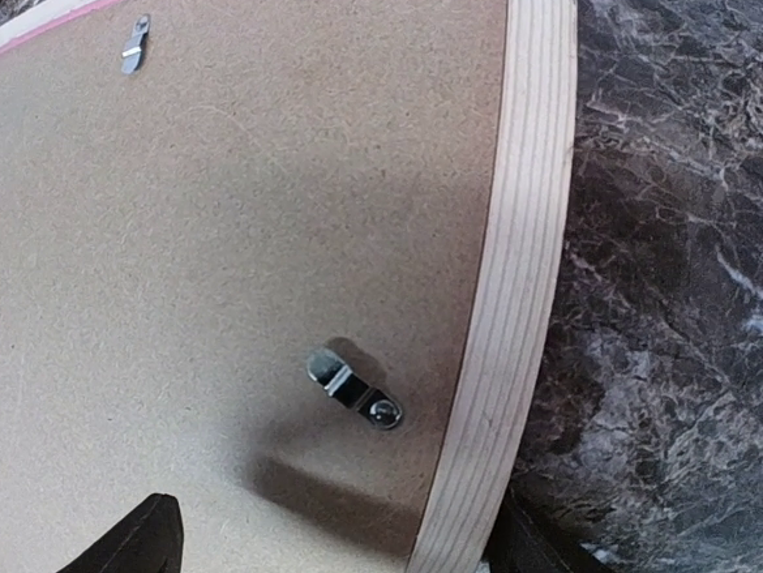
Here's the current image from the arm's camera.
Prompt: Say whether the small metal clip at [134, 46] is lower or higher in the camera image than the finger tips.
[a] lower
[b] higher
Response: [b]

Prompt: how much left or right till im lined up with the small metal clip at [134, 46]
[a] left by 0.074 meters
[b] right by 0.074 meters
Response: [a]

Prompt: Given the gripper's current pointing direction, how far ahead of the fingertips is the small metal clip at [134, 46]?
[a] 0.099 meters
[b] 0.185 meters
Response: [a]

